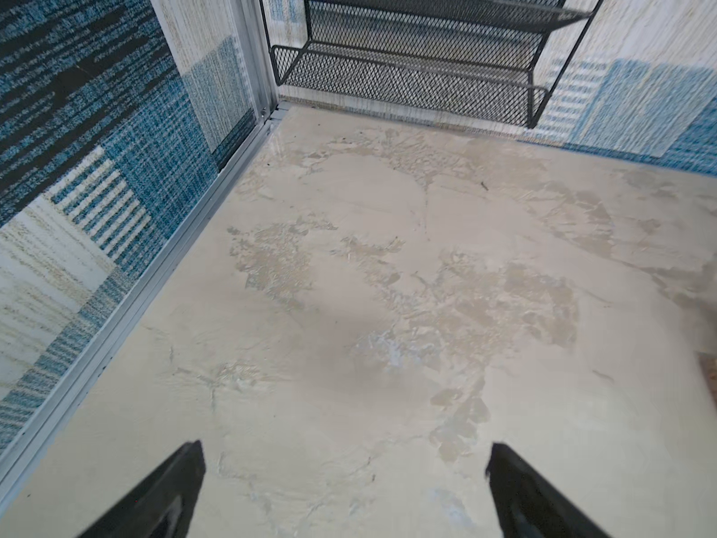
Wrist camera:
Question: What's the camera depth reading for the spot at (300, 110)?
A) 20.0 inches B) 38.4 inches
Answer: A) 20.0 inches

Question: If you measured straight from the spot at (300, 110) to the spot at (326, 180) with a ruler, what would you get?
A) 3.8 inches B) 7.1 inches C) 13.3 inches D) 24.9 inches
Answer: B) 7.1 inches

Question: Need depth of the spot at (29, 319) from the camera.
A) 2.4 inches B) 5.1 inches C) 22.6 inches D) 10.7 inches
Answer: D) 10.7 inches

